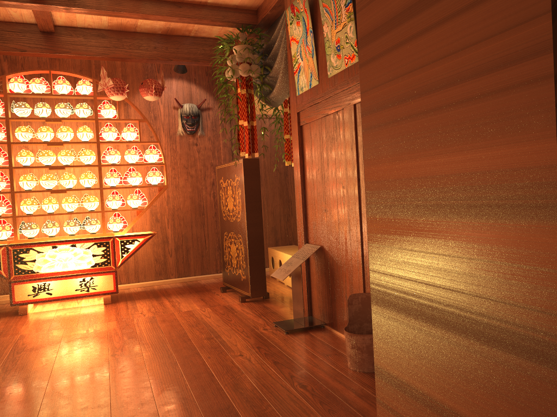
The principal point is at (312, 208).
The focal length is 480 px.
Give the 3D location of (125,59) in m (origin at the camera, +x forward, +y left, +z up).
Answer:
(4.56, 1.76, 1.41)

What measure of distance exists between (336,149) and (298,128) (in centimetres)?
59

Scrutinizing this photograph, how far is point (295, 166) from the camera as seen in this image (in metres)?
3.55

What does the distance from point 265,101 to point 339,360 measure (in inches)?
97.3

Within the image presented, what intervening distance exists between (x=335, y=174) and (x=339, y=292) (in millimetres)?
752

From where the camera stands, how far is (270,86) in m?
4.12

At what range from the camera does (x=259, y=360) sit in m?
2.69

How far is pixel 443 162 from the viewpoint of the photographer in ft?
0.99

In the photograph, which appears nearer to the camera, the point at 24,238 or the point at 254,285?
the point at 254,285

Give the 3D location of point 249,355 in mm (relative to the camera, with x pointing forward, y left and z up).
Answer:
(2774, 359, -852)

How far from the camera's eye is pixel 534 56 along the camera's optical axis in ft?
0.77

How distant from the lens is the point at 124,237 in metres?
4.56

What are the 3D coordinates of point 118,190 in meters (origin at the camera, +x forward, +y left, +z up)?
(5.24, 2.11, 0.20)

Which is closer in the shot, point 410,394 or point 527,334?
point 527,334

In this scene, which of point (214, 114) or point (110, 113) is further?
point (214, 114)

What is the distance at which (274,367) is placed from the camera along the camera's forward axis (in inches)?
101

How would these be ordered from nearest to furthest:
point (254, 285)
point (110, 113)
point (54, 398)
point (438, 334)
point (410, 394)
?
point (438, 334)
point (410, 394)
point (54, 398)
point (254, 285)
point (110, 113)

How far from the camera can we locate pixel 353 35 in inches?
103

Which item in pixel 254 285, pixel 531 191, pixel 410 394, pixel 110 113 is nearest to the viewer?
pixel 531 191

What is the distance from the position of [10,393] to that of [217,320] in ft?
4.82

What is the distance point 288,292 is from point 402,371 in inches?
166

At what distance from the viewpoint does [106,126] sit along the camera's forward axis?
4.72 metres

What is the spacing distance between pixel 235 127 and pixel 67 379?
2.32 m
